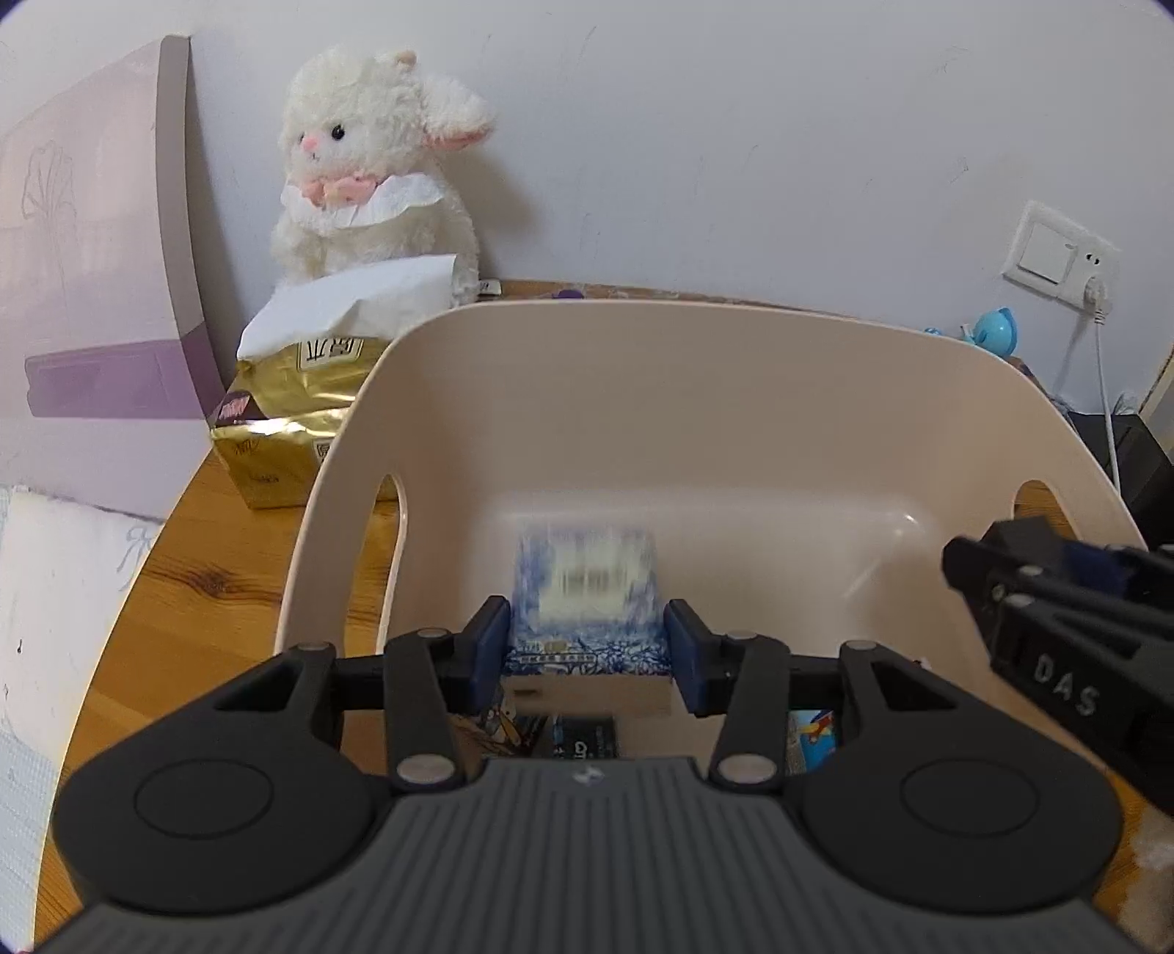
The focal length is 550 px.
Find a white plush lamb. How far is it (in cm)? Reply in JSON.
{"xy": [375, 169], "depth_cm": 30.2}
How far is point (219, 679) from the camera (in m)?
0.210
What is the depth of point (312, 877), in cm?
3.8
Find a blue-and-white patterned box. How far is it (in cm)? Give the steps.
Position in the image: (588, 595)
Opposite edges: (511, 601), (659, 601)
Size in pixels = 659 - 511 = 148 px
Physical size: about 4.1 cm
Depth = focal length * physical size / size in pixels = 550 * 4.1 / 148 = 15.2 cm
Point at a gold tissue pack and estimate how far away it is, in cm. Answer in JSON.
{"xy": [294, 412], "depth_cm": 25.0}
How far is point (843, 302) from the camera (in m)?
0.470
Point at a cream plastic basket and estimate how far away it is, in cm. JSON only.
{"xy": [661, 368], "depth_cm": 23.6}
